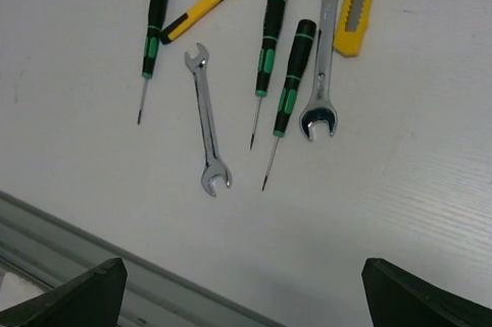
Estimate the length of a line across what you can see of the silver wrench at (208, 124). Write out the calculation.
True span ≈ 13.6 cm
Edges: (198, 43), (216, 177)
Span in the image = √((216 - 198)² + (177 - 43)²) = 135 px
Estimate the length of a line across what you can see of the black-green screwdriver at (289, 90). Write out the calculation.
True span ≈ 14.8 cm
Edges: (262, 189), (309, 20)
Span in the image = √((309 - 262)² + (189 - 20)²) = 175 px
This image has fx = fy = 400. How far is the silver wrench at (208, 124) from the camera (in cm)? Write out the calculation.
Depth = focal length × true span / span in the image = 400 × 13.6 / 135 = 40.3 cm
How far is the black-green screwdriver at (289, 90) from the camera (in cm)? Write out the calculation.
Depth = focal length × true span / span in the image = 400 × 14.8 / 175 = 33.8 cm
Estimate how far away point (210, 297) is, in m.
0.373
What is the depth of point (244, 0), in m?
0.377
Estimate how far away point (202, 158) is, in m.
0.382
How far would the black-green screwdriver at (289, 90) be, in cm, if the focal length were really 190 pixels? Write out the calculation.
Depth = focal length × true span / span in the image = 190 × 14.8 / 175 = 16.1 cm
